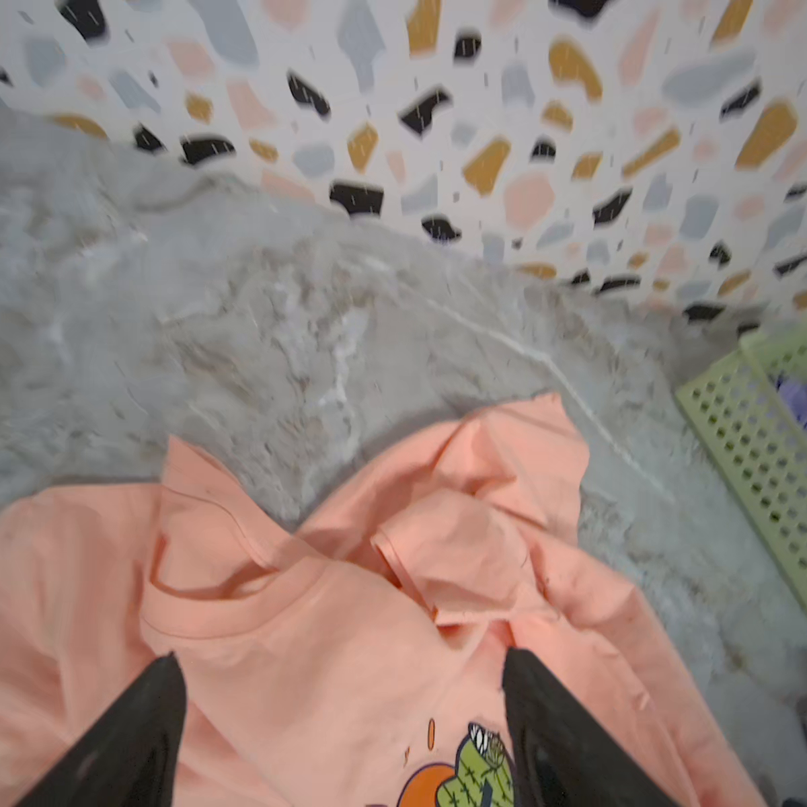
remaining stroke from fingertips to the cloth at (x=303, y=629) (millimetres)	111
the cloth at (x=303, y=629) lateral side relative to the gripper	left
